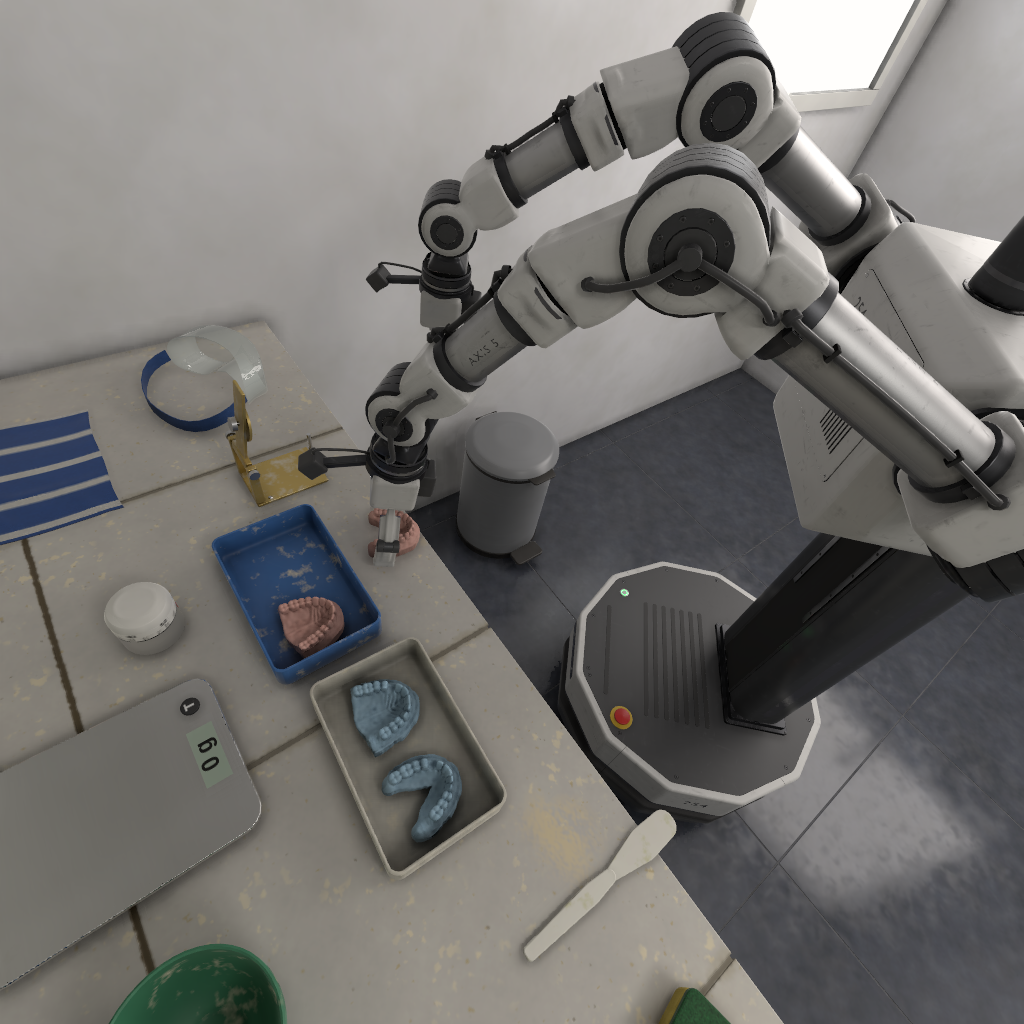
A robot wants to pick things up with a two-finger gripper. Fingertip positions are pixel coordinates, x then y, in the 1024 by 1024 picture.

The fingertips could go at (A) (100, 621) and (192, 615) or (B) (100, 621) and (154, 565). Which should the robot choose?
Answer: A

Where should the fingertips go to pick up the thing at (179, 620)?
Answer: [[105, 642], [184, 596]]

